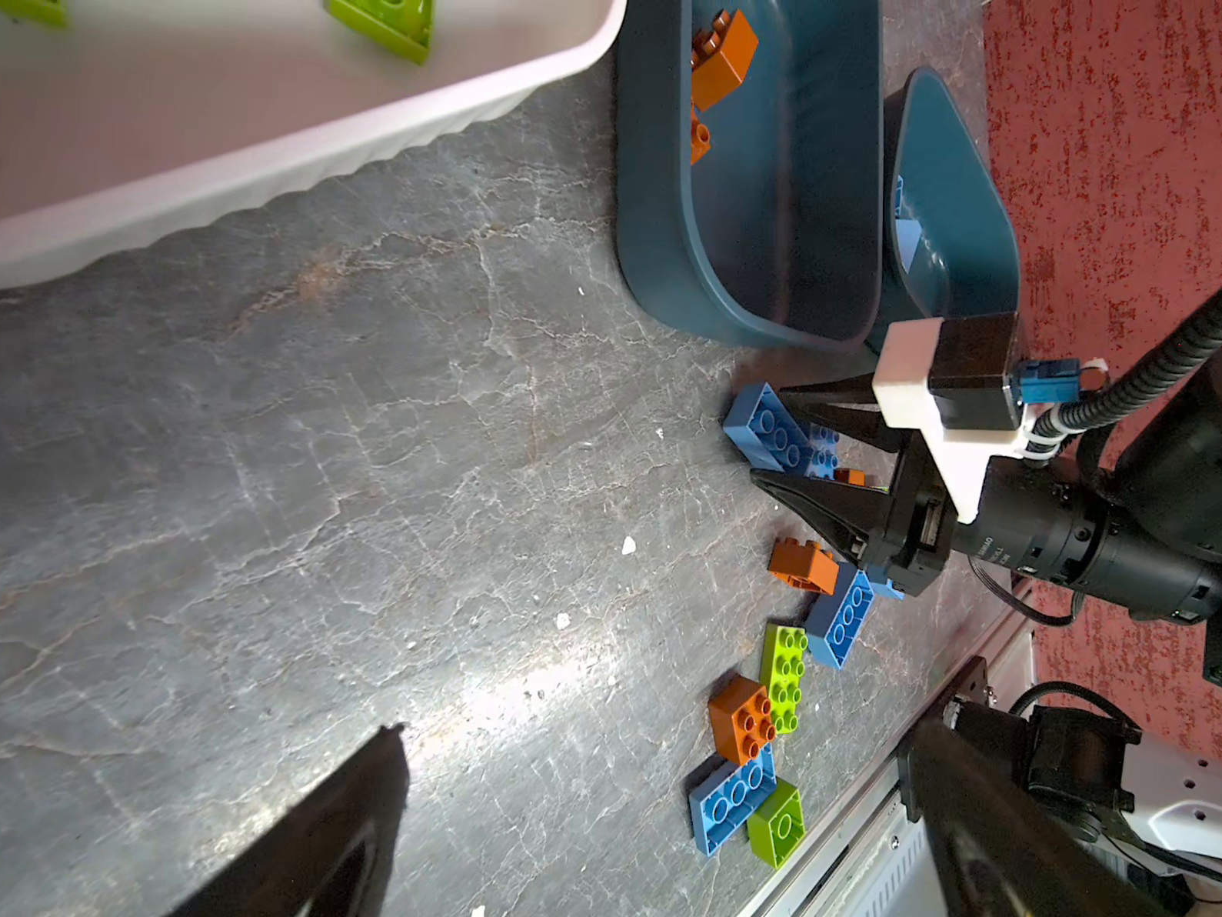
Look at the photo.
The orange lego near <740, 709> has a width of 3.6 centimeters.
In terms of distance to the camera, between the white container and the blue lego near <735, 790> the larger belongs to the blue lego.
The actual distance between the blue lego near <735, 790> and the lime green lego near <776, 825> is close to 3.4 centimeters.
